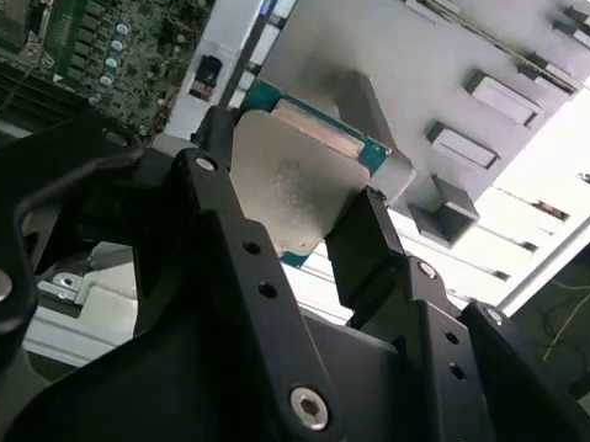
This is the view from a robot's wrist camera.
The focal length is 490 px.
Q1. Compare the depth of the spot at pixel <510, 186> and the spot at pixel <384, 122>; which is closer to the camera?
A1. spot at pixel <384, 122>

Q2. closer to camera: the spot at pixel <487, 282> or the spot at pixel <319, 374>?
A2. spot at pixel <319, 374>

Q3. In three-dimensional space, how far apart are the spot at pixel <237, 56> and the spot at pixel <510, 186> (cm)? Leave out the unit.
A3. 31.9

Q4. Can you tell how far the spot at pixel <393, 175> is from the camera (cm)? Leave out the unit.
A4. 25.8

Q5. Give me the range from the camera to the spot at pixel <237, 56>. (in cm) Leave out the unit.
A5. 19.6

